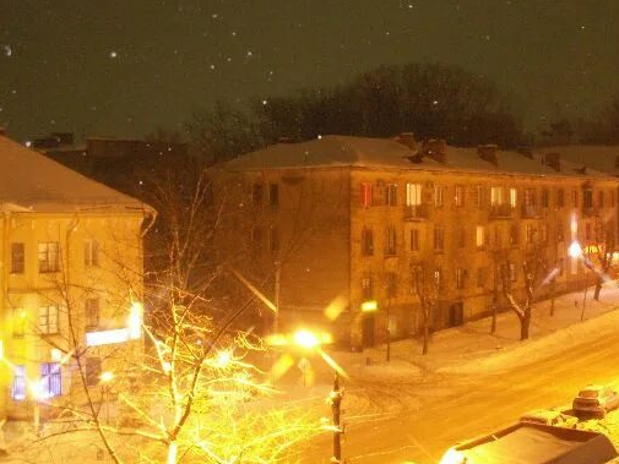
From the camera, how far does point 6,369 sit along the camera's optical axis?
1161 inches

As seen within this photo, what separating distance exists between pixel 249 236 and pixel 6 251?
16452 mm

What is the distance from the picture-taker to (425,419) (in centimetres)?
2913

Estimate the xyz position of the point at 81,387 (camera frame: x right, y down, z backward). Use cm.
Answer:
(-803, 549, -3122)

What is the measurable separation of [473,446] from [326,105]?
205 feet

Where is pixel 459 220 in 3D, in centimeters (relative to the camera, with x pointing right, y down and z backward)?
(829, -61, -4794)

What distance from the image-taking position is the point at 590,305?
52318 millimetres

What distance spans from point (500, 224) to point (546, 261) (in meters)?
6.09

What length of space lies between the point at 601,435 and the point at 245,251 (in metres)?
26.3

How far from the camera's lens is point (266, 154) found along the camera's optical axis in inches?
1815

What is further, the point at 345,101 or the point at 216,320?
the point at 345,101

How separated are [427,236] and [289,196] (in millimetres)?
7726

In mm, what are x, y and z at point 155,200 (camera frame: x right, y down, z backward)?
(-9338, -1936, -53301)

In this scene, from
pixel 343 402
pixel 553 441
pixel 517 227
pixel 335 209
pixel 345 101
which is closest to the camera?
pixel 553 441

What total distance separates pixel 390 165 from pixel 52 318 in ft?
61.4

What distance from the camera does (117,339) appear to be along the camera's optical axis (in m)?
31.9

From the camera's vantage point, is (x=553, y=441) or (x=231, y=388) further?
(x=231, y=388)

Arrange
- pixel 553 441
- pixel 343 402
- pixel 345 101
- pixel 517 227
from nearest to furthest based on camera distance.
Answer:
pixel 553 441 → pixel 343 402 → pixel 517 227 → pixel 345 101

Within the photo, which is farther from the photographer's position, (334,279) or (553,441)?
(334,279)

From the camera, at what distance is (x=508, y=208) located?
51550 mm

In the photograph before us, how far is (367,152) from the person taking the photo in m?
43.6

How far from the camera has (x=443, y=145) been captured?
48507 millimetres

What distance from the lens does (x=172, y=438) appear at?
41.5 feet
